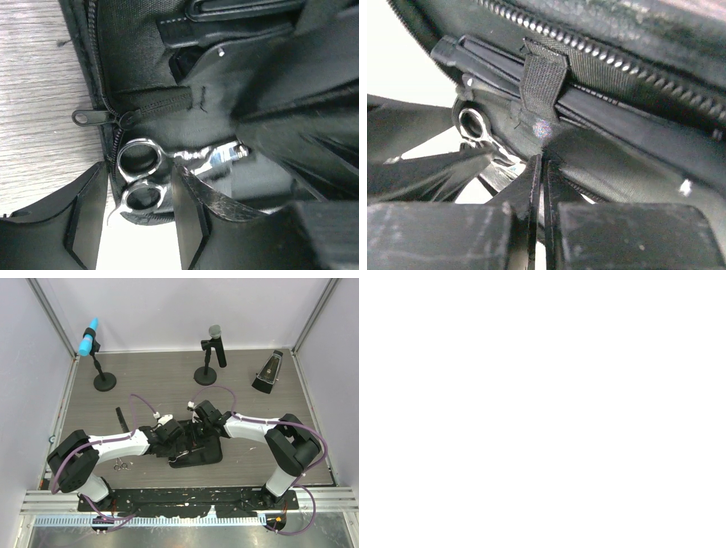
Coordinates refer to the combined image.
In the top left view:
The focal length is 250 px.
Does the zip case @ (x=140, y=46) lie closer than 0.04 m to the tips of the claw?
nope
